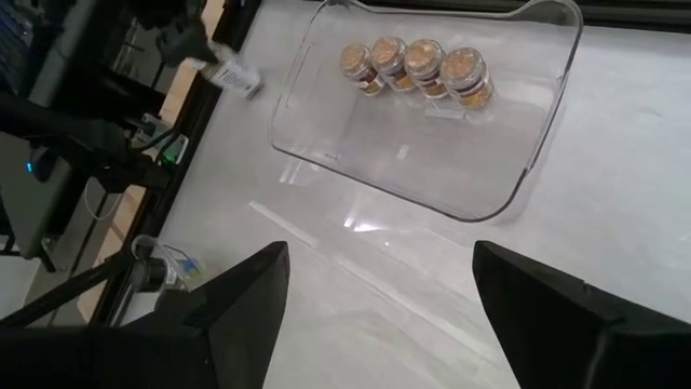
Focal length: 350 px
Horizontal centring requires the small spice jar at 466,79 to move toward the left.
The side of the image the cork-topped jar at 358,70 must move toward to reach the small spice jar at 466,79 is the right.
